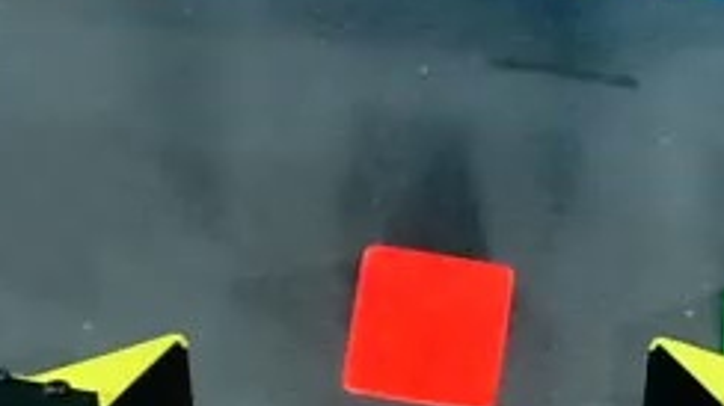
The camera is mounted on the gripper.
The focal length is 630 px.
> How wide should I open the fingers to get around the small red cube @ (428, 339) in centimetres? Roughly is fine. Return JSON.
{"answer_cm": 3}
